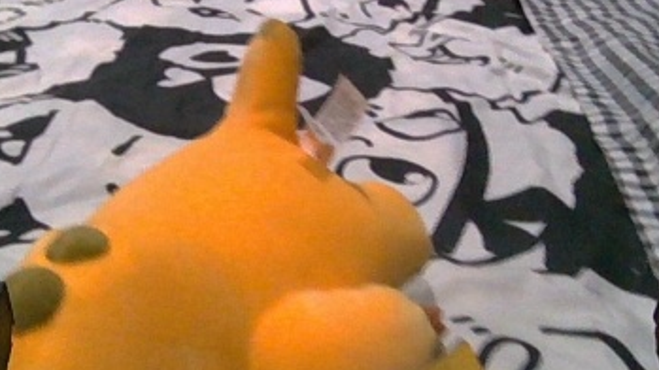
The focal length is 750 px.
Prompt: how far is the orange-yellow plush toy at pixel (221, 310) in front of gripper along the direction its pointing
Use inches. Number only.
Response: 4.7

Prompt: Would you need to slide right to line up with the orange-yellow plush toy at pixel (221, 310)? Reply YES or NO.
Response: NO.

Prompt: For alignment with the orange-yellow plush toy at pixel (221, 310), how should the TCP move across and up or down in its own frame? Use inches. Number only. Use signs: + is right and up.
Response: -0.9, -4.4

